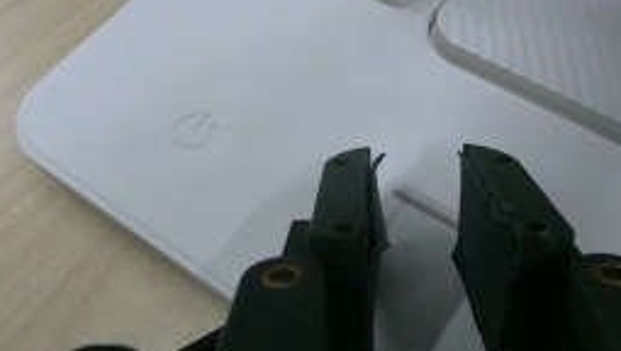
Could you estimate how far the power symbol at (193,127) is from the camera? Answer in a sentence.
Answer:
That's 12.9 cm.
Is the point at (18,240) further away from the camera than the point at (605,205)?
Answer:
Yes
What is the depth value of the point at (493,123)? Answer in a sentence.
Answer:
It's about 12.0 cm away.
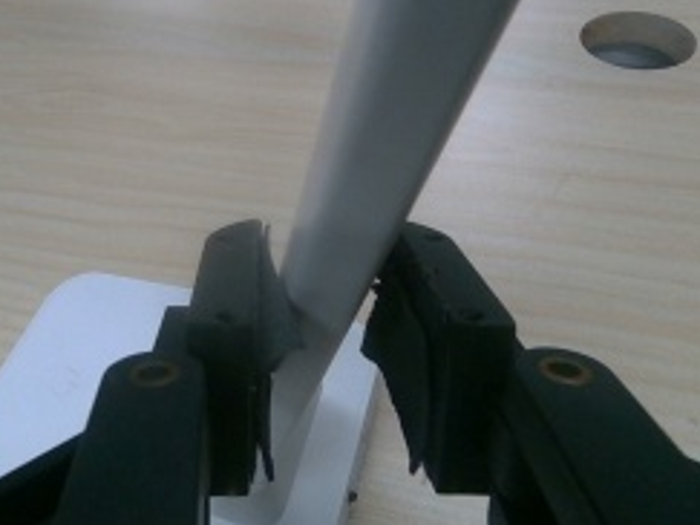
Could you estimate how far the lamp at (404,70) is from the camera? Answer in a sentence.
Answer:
That's 6.2 cm.
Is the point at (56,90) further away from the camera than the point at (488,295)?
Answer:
Yes
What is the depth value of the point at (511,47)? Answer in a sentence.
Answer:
It's about 31.4 cm away.
